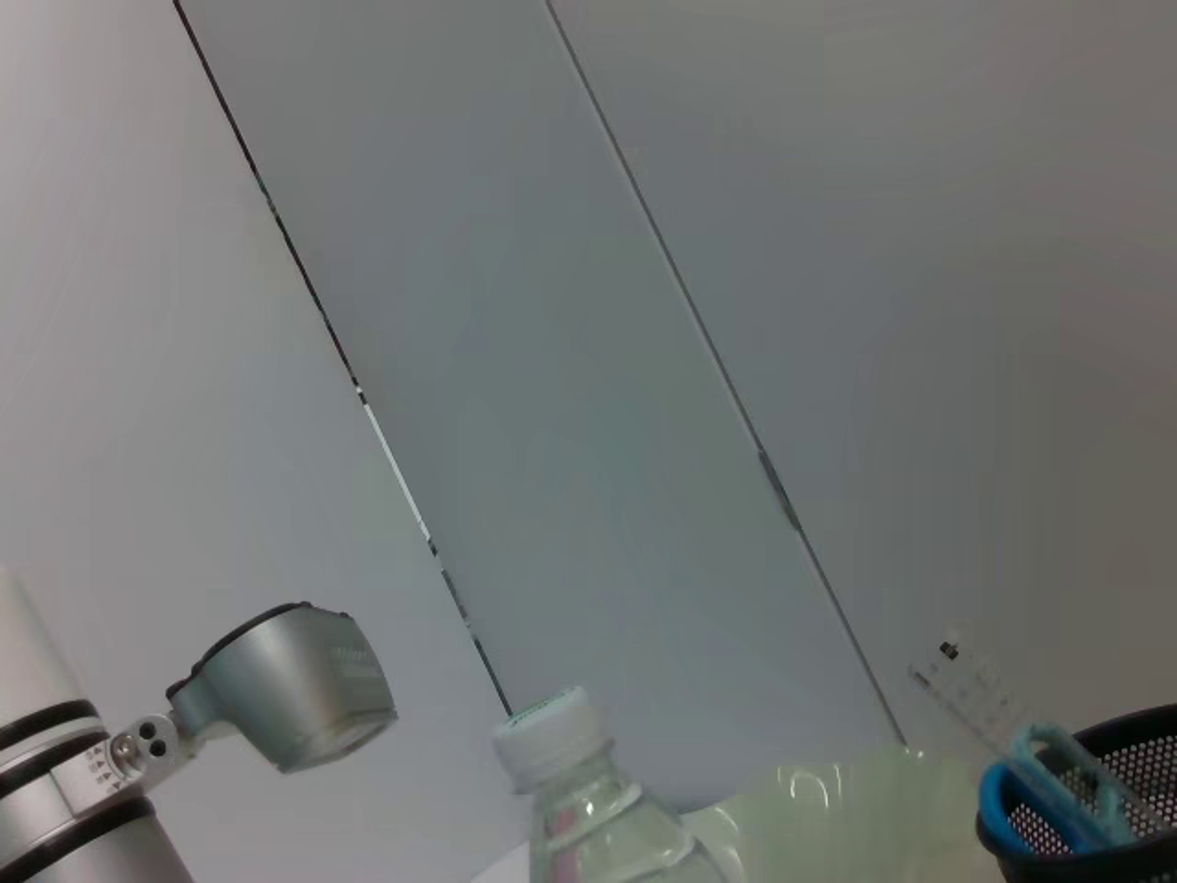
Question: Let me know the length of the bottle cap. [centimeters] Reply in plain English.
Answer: Roughly 3.1 centimeters.

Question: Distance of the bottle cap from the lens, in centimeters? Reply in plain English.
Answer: It's roughly 32.1 centimeters from the lens.

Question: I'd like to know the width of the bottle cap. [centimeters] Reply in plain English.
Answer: About 2.0 centimeters, judging by the image.

